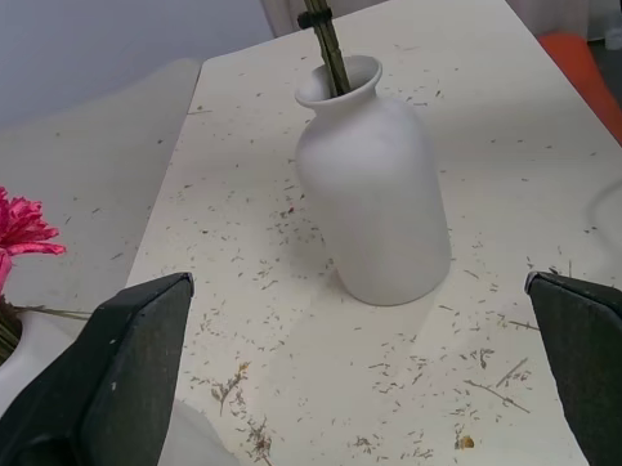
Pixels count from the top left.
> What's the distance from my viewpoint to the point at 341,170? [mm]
About 253 millimeters
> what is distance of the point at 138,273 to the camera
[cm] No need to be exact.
About 42 centimeters
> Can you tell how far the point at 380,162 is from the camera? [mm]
About 250 millimeters
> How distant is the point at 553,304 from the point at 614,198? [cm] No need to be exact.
About 27 centimeters
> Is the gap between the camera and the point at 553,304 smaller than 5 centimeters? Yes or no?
No
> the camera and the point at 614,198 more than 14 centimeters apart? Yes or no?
Yes
